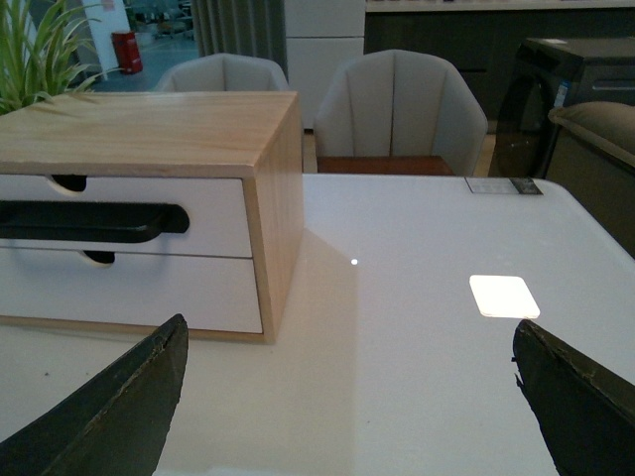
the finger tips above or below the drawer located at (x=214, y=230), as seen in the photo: below
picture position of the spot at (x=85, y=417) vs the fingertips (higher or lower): lower
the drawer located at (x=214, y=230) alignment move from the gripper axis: 10 cm left, 10 cm down
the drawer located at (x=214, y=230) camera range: 36 cm
